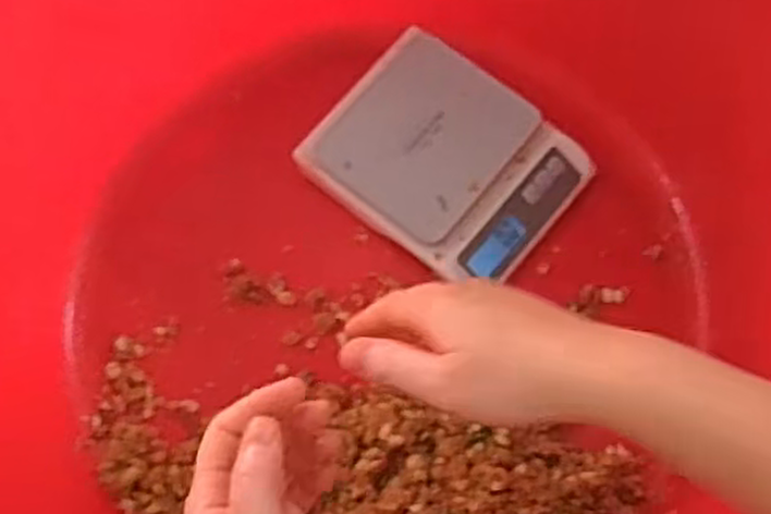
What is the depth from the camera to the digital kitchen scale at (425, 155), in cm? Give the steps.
Opposite edges: (352, 88), (543, 240)
True span across the view ≈ 18.8 cm
Span in pixels = sqrt((543 - 352)^2 + (240 - 88)^2) = 244 px
Focal length ≈ 850 px
Depth = focal length * true span / span in pixels = 850 * 18.8 / 244 = 65.5 cm
